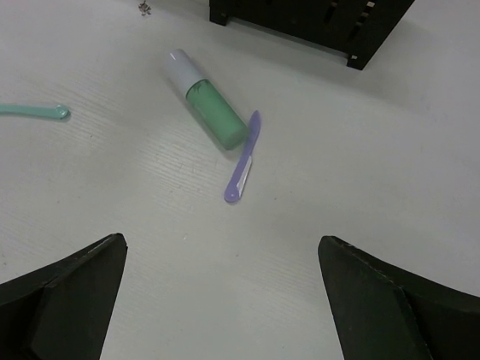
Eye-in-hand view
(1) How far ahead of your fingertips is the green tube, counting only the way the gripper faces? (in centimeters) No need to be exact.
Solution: It's 19 cm.
